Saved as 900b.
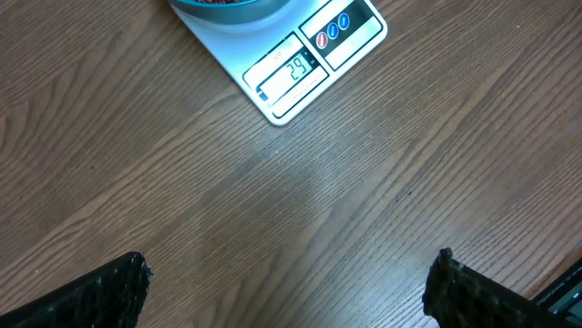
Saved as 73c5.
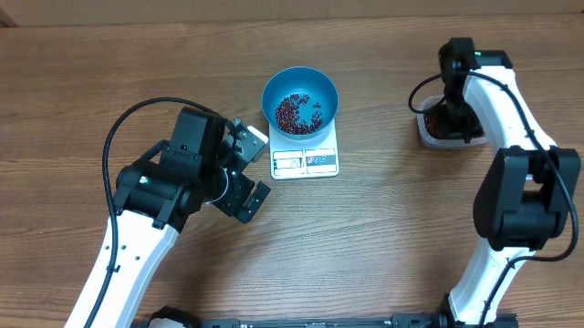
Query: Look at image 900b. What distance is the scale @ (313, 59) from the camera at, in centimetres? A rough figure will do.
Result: 29 cm
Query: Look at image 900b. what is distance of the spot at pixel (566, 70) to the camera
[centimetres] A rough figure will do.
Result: 31 cm
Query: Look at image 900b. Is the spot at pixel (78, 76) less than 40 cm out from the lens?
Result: yes
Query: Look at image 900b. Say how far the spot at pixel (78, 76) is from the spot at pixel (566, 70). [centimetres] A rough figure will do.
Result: 51 cm
